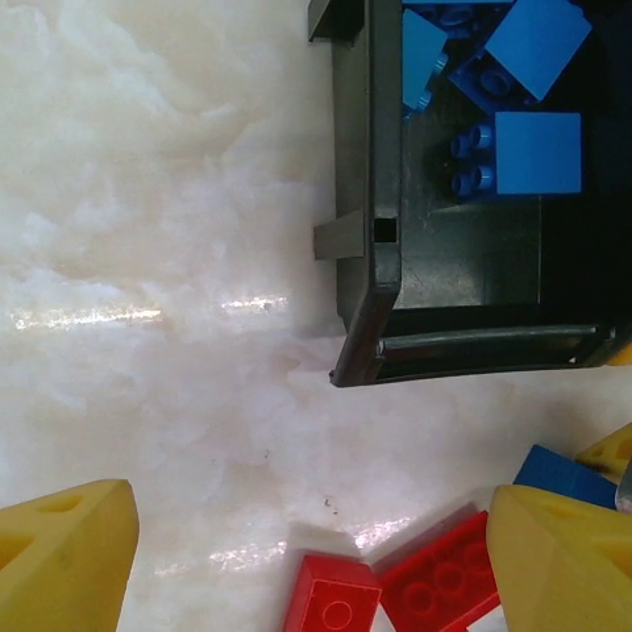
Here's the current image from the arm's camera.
farther object (the blue plastic brick seen at (547, 470) | the blue lego seen at (518, 152)): The blue plastic brick.
estimated width of the blue lego seen at (518, 152): 33mm.
object length the blue lego seen at (518, 152): 49mm.
